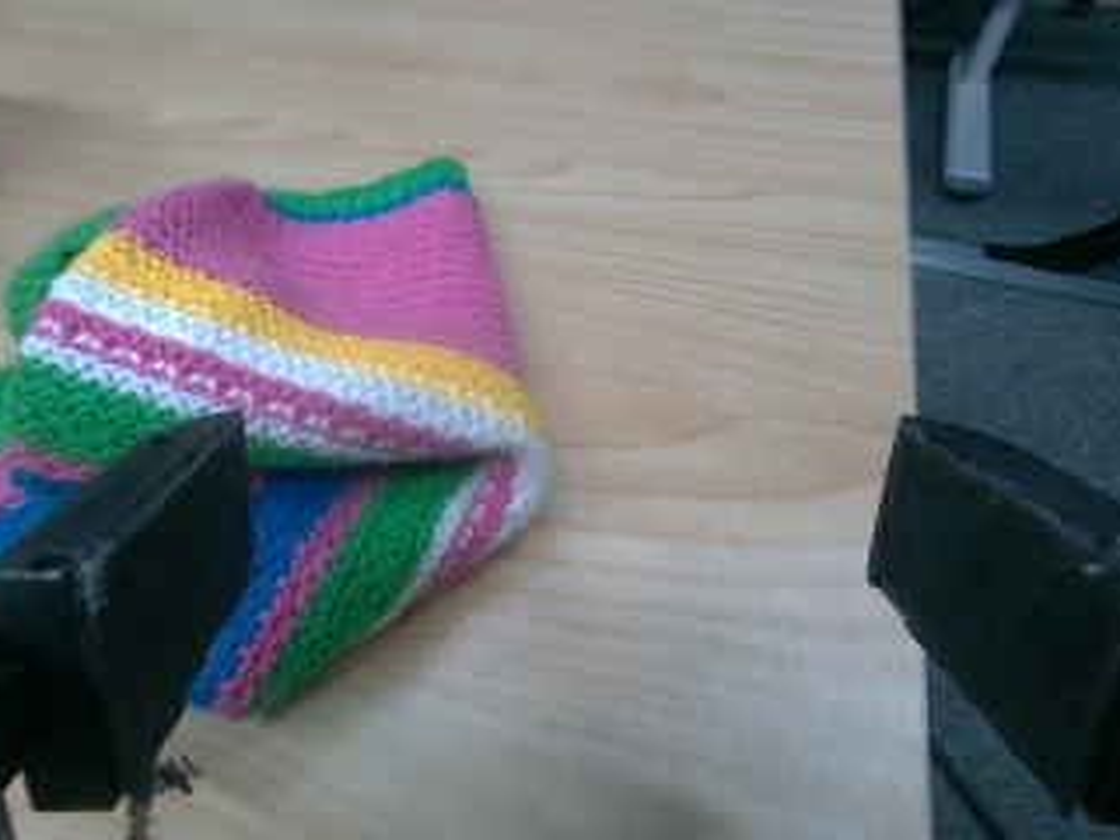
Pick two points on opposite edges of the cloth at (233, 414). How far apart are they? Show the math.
Actual span ~ 9.9 cm
Edges: (170, 194), (310, 682)
Span in pixels = sqrt((310 - 170)**2 + (682 - 194)**2) = 508 px
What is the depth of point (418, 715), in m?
0.14
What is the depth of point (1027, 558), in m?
0.07
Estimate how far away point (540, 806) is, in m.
0.13
